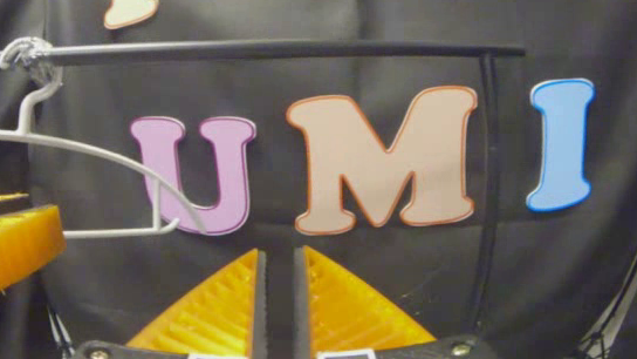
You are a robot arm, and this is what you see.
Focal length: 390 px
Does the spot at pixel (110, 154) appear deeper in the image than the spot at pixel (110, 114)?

No.

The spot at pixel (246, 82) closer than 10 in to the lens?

No.

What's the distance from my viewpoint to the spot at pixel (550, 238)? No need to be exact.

Roughly 26 in.

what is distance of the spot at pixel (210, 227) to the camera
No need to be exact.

Roughly 30 in.

